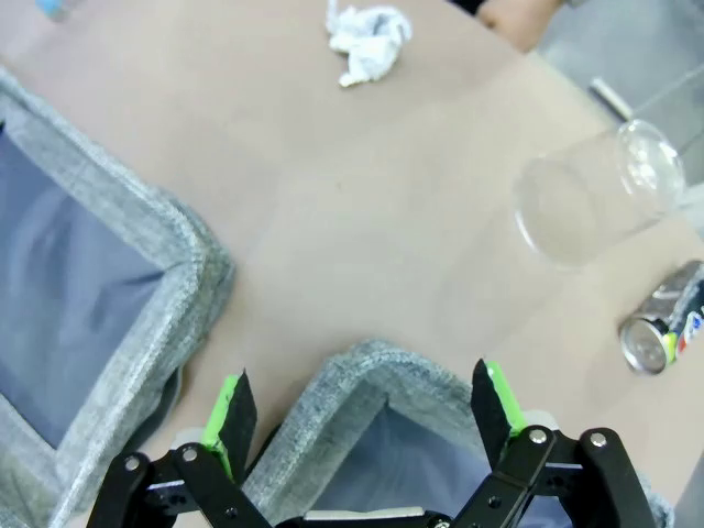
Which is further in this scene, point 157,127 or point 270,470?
point 157,127

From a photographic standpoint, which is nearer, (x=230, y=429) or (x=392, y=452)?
(x=230, y=429)

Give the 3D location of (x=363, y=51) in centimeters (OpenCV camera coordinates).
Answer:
(0.9, -15.3, 24.9)

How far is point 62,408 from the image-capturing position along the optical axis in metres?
0.21

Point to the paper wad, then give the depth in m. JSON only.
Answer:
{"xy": [365, 40], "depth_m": 0.248}

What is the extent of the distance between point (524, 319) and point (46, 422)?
343mm

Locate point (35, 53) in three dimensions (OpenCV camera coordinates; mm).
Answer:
(-282, -197, 238)

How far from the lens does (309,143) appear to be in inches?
10.20

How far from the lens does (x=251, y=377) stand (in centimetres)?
23.4

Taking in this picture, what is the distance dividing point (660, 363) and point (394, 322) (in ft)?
0.74

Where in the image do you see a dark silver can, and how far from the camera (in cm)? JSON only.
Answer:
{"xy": [661, 329], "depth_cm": 24.4}

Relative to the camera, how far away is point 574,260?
27.6cm

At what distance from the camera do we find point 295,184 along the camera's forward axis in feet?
0.83

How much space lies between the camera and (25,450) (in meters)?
0.20

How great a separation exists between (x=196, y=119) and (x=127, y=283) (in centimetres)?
12.0

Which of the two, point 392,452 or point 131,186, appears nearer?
point 131,186

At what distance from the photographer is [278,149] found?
0.26 meters

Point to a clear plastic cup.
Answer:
(594, 202)

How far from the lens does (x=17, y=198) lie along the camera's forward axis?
219 mm

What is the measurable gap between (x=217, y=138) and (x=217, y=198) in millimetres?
44
